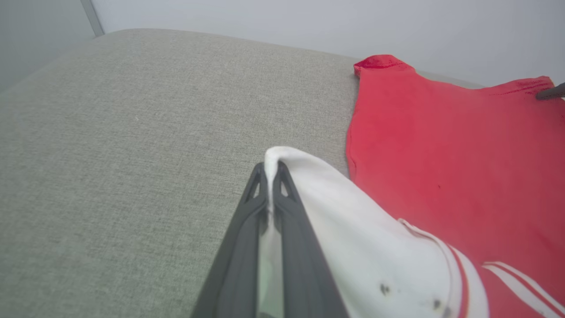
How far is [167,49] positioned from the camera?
305 millimetres

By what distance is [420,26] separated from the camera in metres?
0.470

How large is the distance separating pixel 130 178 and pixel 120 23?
62.9 cm

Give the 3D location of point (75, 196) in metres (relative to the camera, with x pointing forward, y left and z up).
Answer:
(0.147, 0.146, -0.027)

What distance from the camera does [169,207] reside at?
15.0 cm

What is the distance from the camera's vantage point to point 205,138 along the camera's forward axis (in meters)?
0.192

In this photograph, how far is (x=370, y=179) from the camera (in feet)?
0.591

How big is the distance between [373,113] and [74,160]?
0.280 meters

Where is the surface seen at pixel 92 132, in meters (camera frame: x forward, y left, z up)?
(0.184, 0.168, 0.023)

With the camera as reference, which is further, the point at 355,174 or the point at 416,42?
the point at 416,42

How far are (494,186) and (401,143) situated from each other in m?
0.088

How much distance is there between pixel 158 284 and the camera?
123 millimetres

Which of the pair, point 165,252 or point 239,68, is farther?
point 239,68

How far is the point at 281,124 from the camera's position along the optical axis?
21.5cm

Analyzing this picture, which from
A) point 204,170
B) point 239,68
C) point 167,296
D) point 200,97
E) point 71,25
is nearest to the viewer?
point 167,296

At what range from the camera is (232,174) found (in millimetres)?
171

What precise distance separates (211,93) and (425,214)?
0.230 m

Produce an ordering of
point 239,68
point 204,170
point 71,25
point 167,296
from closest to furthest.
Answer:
point 167,296 < point 204,170 < point 239,68 < point 71,25

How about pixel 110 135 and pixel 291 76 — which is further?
pixel 291 76

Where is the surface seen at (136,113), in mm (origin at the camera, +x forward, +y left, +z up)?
(205, 141, 45)

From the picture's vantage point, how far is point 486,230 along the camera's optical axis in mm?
162

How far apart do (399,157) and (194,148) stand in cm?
18.3

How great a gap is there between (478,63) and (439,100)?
40.5 cm
